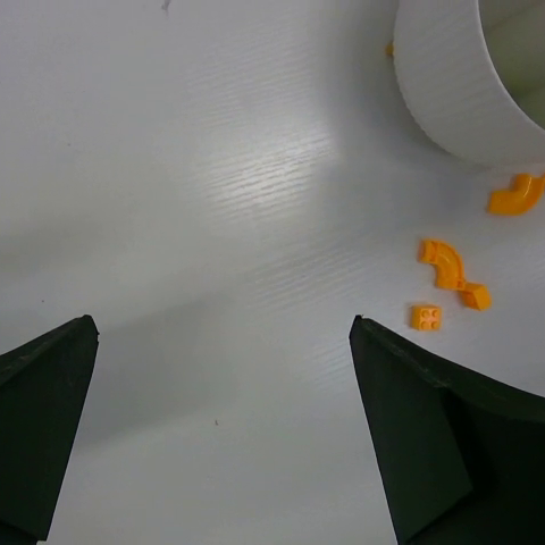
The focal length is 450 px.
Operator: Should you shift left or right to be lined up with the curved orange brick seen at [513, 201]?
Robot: right
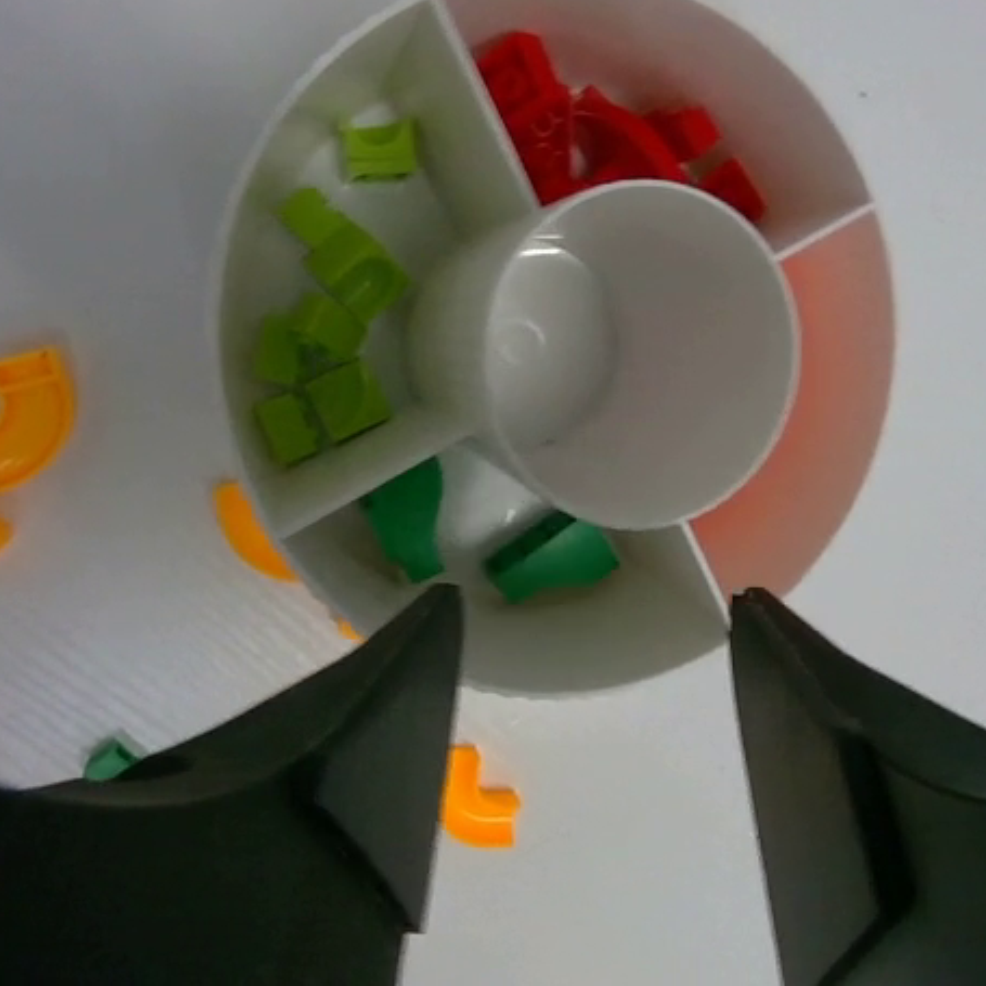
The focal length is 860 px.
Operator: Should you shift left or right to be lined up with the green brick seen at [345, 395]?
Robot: left
